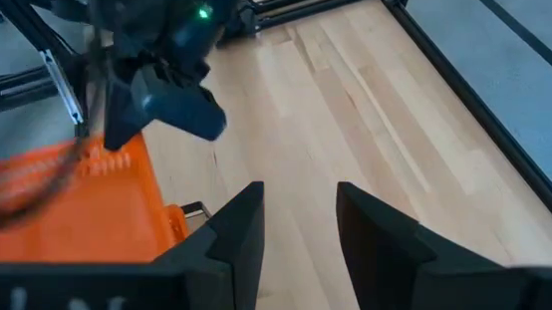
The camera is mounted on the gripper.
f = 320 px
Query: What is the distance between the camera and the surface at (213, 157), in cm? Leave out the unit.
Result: 60
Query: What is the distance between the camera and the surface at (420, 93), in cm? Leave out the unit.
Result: 64
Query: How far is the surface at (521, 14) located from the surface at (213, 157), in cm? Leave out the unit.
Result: 195
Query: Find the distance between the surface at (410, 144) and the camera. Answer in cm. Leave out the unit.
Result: 59
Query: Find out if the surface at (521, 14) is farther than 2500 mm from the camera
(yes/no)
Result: No
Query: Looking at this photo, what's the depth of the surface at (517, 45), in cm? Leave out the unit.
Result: 162
